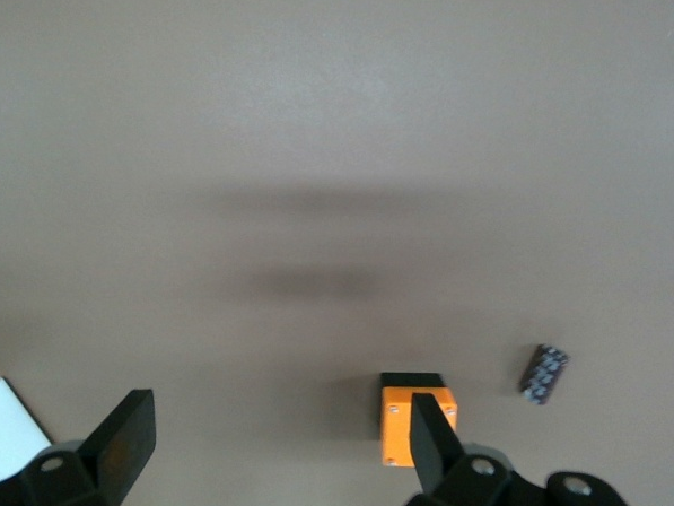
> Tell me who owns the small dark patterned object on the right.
Can't tell from the photo
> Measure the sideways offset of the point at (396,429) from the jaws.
right by 0.100 m
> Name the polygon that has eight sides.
An octagon
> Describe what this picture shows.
Black gripper fingers reach over a plain greyish surface with an orange and black block, a small dark patterned object and part of a pale item at the left edge.
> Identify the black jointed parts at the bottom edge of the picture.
Robot gripper fingers
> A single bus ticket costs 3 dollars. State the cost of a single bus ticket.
A single bus ticket costs 3 dollars.
